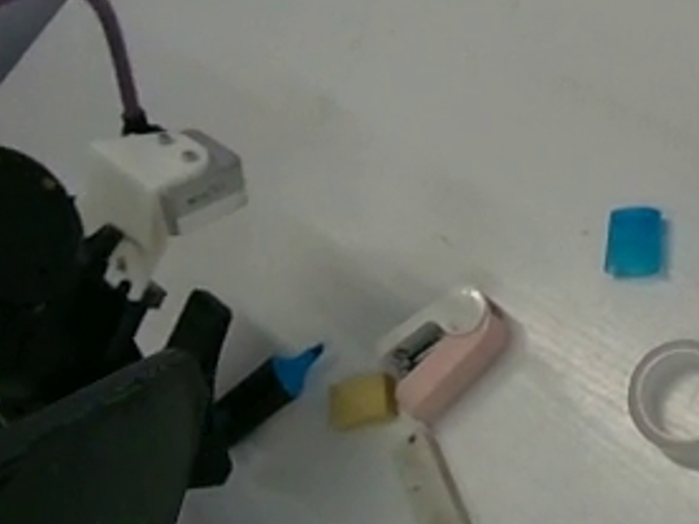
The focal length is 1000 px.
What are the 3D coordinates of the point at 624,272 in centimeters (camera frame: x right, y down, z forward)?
(13.0, 0.5, 45.9)

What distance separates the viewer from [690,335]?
1.424 feet

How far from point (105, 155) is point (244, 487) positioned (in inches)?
8.29

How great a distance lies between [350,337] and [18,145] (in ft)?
1.152

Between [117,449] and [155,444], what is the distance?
1.3 cm

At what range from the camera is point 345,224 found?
56.9 centimetres

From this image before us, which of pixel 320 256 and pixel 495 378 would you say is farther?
pixel 320 256

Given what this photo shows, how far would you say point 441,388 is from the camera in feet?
1.556

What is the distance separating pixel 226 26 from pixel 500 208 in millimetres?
273

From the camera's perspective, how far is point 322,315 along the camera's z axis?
0.552 metres

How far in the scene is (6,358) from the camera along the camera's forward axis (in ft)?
1.298

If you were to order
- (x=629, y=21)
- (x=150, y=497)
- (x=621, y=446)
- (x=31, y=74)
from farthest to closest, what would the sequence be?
(x=31, y=74) > (x=629, y=21) > (x=621, y=446) > (x=150, y=497)

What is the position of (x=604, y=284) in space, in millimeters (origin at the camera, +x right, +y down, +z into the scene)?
(122, 11, 467)

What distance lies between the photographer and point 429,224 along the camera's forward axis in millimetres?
538

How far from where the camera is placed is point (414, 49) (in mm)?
595

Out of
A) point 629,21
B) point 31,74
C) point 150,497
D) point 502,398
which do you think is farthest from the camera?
point 31,74

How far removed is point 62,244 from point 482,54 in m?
0.292

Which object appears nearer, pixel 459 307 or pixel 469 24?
pixel 459 307

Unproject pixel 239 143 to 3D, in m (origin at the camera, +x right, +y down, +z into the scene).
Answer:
(-0.067, -0.075, 0.642)

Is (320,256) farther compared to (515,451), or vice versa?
(320,256)

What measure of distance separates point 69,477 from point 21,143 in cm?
68.8

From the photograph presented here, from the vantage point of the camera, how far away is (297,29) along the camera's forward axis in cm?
65.5

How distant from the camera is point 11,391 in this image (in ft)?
1.360
